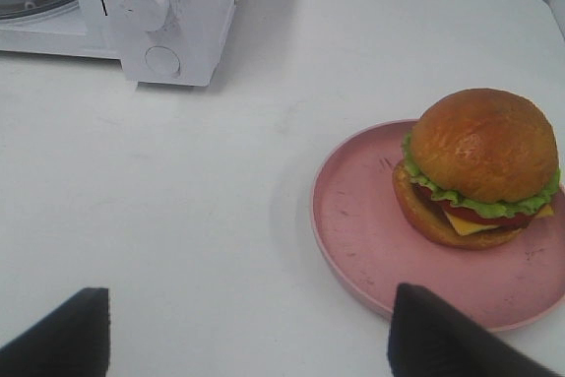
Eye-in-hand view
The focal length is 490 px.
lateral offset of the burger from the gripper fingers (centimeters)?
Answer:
right: 16.2 centimetres
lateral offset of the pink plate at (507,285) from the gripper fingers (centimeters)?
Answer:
right: 20.2 centimetres
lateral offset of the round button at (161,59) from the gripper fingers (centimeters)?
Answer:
left: 8.0 centimetres
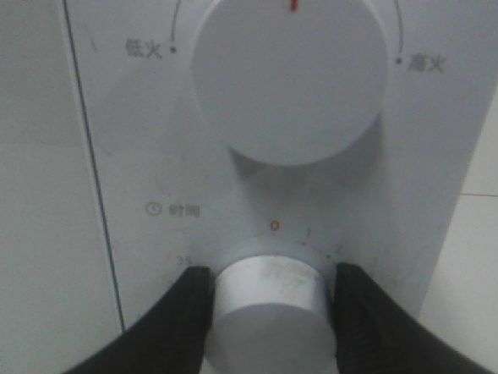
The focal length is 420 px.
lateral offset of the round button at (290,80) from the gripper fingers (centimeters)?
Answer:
right: 0.3 centimetres
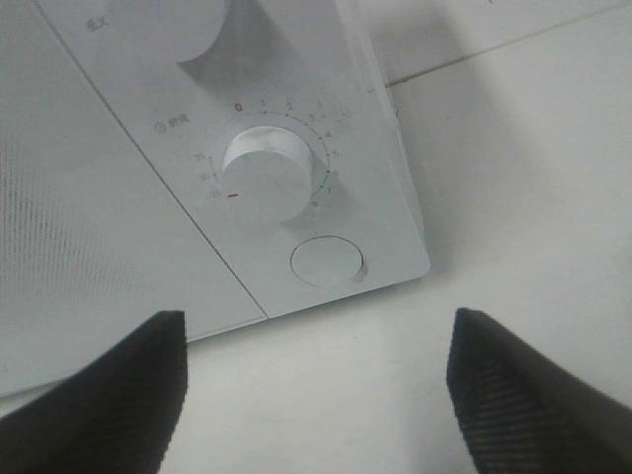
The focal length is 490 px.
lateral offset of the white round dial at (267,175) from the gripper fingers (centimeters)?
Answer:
left: 1.7 centimetres
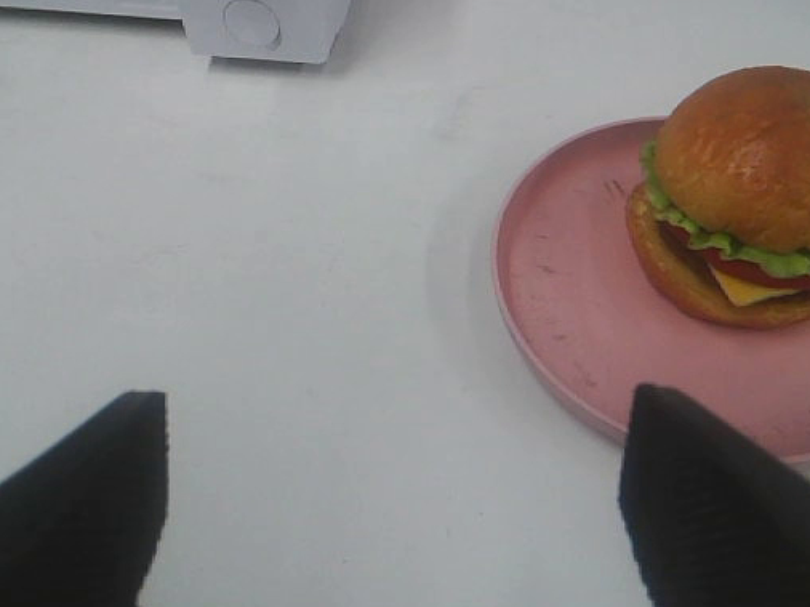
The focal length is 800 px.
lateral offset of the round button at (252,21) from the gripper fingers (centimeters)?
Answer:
left: 8.0 centimetres
